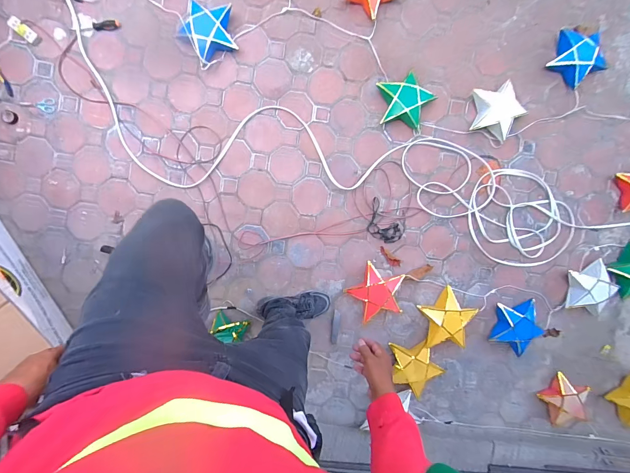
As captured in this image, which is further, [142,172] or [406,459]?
[142,172]

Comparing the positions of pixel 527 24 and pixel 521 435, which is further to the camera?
pixel 521 435

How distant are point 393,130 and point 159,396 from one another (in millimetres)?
1268

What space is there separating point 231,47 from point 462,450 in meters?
1.993

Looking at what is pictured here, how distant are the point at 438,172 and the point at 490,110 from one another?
12.26 inches

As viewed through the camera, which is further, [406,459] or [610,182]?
[610,182]

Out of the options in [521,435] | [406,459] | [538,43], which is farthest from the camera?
[521,435]

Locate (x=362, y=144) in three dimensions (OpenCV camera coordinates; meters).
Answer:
(0.203, -0.394, 1.338)

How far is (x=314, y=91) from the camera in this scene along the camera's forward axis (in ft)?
4.303

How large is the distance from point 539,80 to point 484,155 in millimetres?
346

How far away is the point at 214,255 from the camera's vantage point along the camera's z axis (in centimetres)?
133.3

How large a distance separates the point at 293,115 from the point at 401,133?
1.512 ft

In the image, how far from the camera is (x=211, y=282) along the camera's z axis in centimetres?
132.2

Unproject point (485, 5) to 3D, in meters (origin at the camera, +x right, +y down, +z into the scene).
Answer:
(0.713, -0.968, 1.308)

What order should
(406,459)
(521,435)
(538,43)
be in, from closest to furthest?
(406,459) → (538,43) → (521,435)

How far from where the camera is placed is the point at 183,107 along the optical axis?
4.262 ft

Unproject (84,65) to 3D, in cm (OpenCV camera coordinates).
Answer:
(-96.6, -71.5, 129.9)

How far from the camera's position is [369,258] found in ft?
4.436

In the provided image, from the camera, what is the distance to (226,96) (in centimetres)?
129.6

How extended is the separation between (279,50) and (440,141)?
78.7cm

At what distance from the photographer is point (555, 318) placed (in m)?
1.406

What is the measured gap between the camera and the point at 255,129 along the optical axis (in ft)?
4.253

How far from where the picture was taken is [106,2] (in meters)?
1.289
